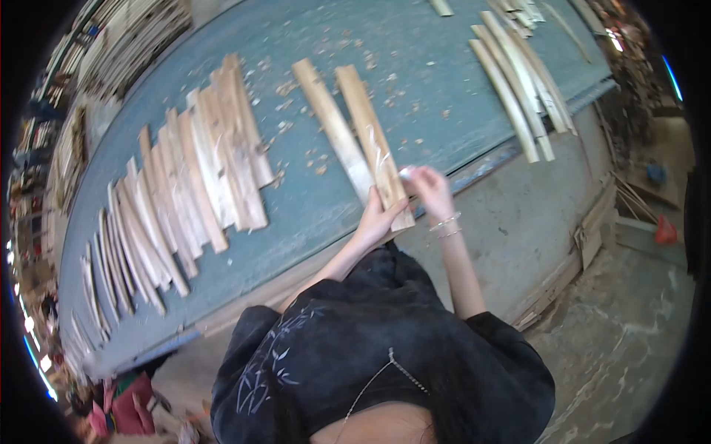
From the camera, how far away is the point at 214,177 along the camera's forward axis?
1.596 feet

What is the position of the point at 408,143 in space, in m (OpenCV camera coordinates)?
(0.126, -0.192, 0.506)

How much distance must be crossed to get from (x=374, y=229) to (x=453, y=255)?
13.3cm

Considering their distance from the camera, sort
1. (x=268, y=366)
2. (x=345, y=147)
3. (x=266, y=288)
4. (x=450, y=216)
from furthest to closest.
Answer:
1. (x=266, y=288)
2. (x=345, y=147)
3. (x=450, y=216)
4. (x=268, y=366)

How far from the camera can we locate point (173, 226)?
1.638 ft

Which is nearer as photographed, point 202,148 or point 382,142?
point 382,142

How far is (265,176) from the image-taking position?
49.7 centimetres

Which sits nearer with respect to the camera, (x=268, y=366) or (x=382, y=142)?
(x=268, y=366)

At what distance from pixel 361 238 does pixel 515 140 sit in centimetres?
57.3

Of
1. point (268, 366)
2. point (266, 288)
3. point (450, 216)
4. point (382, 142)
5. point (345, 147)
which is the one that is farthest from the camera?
point (266, 288)

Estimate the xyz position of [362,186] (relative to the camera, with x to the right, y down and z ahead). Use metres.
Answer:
(0.014, -0.080, 0.475)

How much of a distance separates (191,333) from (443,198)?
83.9 centimetres

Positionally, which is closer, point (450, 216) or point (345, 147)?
point (450, 216)

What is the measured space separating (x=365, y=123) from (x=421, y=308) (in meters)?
0.356

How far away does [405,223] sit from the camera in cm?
37.9

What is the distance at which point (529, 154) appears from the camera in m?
0.463

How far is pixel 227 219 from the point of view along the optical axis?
50.7 centimetres

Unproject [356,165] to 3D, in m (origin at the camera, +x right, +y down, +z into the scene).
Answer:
(0.002, -0.125, 0.471)

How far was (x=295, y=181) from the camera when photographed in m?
0.512

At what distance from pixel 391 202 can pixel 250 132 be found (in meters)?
0.377

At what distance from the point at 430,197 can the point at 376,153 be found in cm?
13.4

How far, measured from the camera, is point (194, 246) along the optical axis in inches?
20.02

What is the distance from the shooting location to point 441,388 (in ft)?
0.425
